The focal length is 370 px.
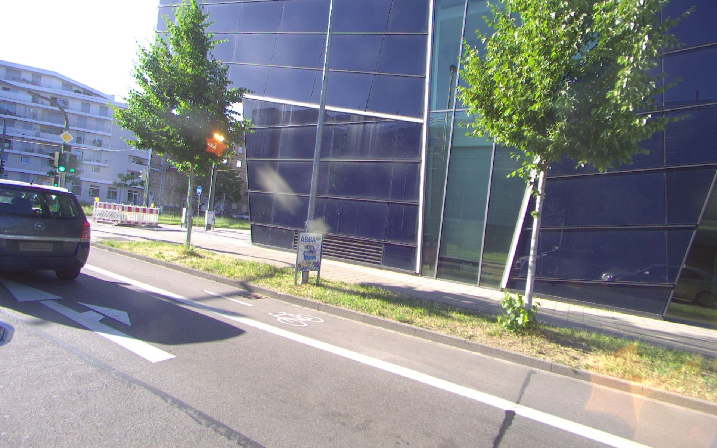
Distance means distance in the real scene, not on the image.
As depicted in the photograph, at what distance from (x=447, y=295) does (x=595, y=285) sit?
3845mm

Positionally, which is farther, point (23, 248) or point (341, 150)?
point (341, 150)

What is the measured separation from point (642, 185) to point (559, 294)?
3.25 metres

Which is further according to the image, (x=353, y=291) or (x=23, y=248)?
(x=353, y=291)

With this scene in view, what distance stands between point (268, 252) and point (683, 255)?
12457mm

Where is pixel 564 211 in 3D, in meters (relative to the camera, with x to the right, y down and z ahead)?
(5.47, -0.60, 9.89)

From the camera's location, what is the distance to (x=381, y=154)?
42.3ft

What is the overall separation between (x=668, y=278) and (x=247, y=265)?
10765 mm

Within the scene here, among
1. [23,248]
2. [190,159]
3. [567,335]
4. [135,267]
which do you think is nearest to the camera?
[23,248]

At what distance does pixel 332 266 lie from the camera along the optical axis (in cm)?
1221

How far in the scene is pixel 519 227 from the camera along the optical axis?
10.5 m

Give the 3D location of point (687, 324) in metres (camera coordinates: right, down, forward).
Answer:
(7.69, 2.04, 8.65)

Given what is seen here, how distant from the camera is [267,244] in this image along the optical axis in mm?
15597

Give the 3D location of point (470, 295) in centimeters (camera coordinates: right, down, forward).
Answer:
(284, 153, 950)

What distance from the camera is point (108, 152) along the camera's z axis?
68331mm

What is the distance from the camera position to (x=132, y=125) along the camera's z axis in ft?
34.5

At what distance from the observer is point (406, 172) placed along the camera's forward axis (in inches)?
487

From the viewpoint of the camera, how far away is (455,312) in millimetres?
7521

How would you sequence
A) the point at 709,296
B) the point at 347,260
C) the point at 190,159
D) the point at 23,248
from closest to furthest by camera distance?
1. the point at 23,248
2. the point at 190,159
3. the point at 347,260
4. the point at 709,296

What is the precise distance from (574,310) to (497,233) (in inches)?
113

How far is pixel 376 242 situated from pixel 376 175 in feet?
7.47

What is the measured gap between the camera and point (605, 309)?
9.32 m

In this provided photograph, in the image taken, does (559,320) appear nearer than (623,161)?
No
